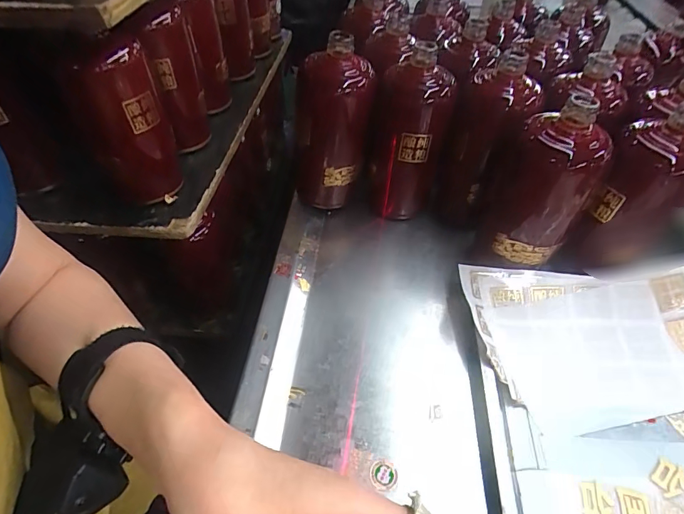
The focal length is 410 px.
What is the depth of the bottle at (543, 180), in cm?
39.6
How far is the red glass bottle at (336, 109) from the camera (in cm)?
45.3
